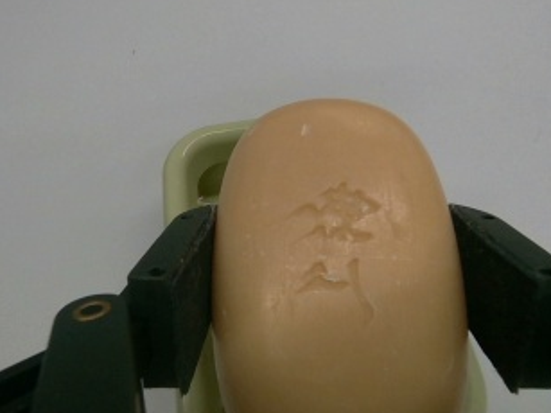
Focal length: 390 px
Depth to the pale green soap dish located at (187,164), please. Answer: roughly 5.7 inches
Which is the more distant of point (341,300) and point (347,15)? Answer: point (347,15)
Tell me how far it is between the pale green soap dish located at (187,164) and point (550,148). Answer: roughly 6.6 inches
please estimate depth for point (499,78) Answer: roughly 7.9 inches
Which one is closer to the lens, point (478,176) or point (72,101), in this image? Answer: point (478,176)
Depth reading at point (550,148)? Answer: roughly 7.0 inches
